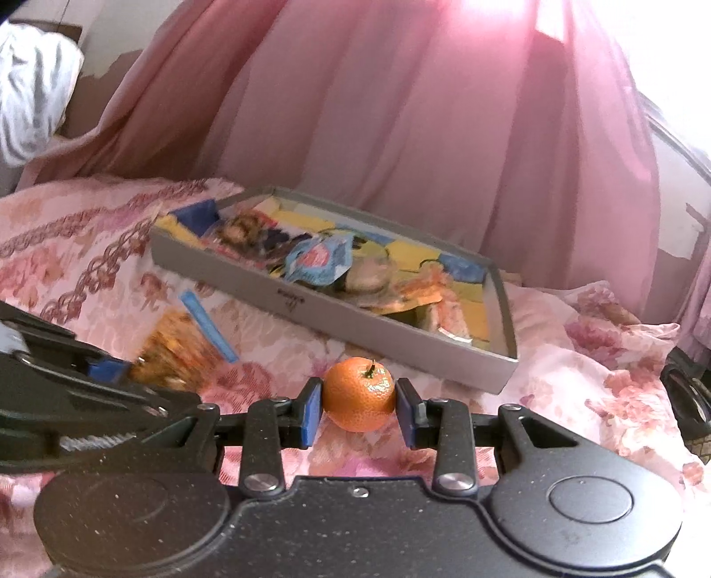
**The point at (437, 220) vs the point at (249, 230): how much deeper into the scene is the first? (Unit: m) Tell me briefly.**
0.28 m behind.

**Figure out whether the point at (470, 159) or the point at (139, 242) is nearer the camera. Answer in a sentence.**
The nearer one is the point at (139, 242).

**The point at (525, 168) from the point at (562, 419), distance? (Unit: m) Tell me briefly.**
0.46 m or so.

